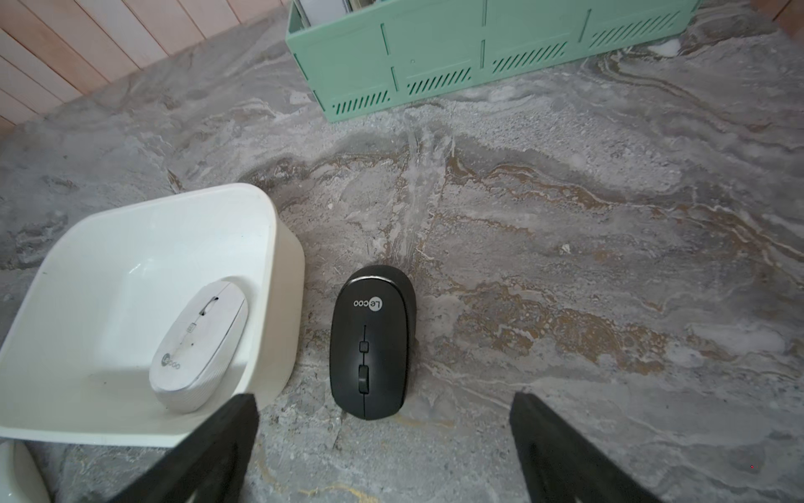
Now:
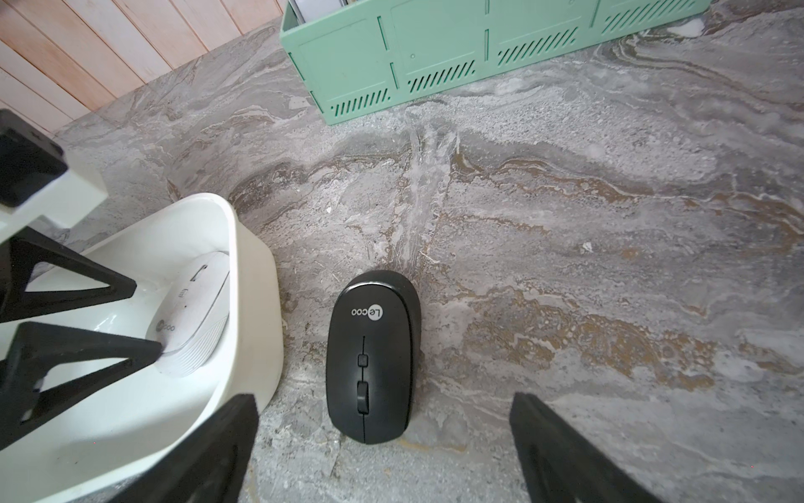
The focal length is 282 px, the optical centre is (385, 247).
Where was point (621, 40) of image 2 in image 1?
[606, 55]
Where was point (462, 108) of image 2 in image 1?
[457, 113]
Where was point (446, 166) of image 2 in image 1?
[441, 168]
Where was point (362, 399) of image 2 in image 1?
[363, 380]
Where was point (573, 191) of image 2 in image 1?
[556, 197]
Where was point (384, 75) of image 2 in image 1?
[385, 78]
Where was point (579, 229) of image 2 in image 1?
[559, 232]
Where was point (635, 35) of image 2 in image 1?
[618, 51]
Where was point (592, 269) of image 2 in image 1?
[569, 268]
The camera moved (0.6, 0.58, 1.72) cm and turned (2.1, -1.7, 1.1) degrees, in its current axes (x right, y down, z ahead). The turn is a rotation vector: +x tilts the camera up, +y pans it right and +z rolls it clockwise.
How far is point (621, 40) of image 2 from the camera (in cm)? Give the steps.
In image 1: (606, 55)
Lens distortion: small, but non-square pixels can throw off triangulation
Depth ≈ 23.4 cm
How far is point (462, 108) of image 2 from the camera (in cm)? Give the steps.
In image 1: (457, 113)
Lens distortion: small, but non-square pixels can throw off triangulation
Depth ≈ 25.8 cm
